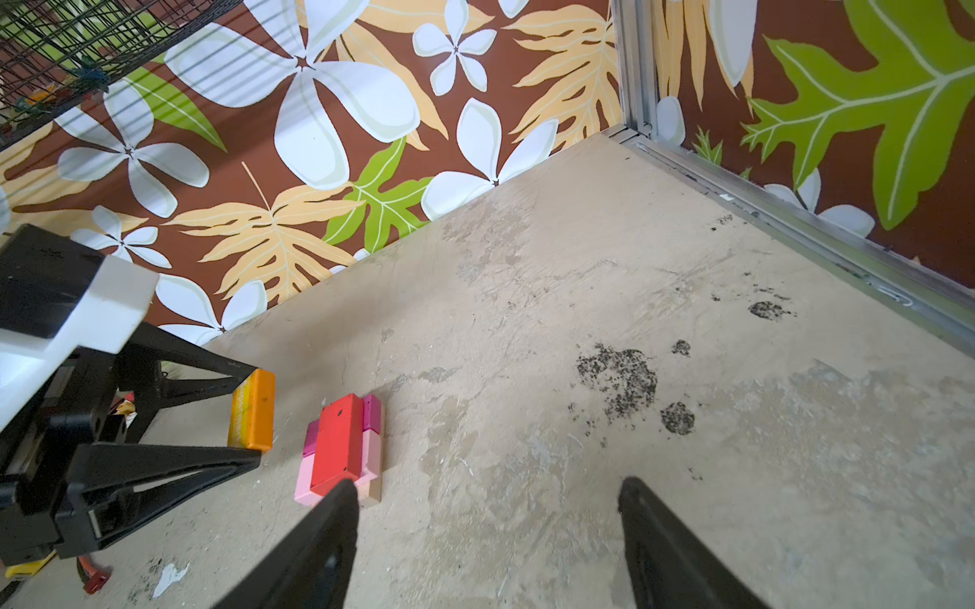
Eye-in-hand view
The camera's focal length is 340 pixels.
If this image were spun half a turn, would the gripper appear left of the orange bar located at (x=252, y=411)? yes
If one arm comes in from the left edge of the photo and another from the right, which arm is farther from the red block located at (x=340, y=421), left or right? right
